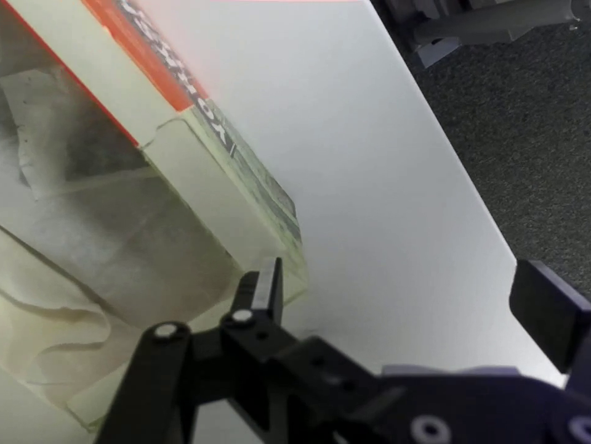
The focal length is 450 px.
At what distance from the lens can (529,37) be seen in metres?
1.224

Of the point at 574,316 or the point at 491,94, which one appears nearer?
the point at 574,316

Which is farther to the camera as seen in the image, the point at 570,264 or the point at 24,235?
the point at 570,264

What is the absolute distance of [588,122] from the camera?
52.02 inches

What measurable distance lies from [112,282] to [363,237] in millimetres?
169

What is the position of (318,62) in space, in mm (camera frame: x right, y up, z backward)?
(15, 101, -286)

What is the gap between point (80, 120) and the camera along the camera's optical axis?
227mm

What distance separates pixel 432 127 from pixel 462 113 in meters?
1.114

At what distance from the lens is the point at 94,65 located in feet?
0.525

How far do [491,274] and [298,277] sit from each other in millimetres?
207

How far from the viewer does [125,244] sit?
252 millimetres

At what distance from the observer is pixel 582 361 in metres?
0.093

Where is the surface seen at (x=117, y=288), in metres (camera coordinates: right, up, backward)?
(-0.098, -0.037, -0.256)

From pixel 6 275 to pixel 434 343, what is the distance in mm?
295

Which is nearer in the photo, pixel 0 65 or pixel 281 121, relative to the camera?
pixel 0 65

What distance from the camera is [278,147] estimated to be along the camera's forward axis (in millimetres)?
303

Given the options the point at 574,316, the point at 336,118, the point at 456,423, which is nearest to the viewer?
the point at 456,423

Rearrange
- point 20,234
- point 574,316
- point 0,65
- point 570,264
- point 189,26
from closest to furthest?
point 574,316
point 0,65
point 20,234
point 189,26
point 570,264

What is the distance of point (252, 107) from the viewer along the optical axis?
29.4 centimetres

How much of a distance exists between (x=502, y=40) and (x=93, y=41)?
3.183ft

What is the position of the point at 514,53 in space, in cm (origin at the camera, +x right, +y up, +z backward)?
(61.7, 47.5, -124.1)

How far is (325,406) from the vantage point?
0.083 meters

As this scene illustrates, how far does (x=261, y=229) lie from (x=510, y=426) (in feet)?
0.401
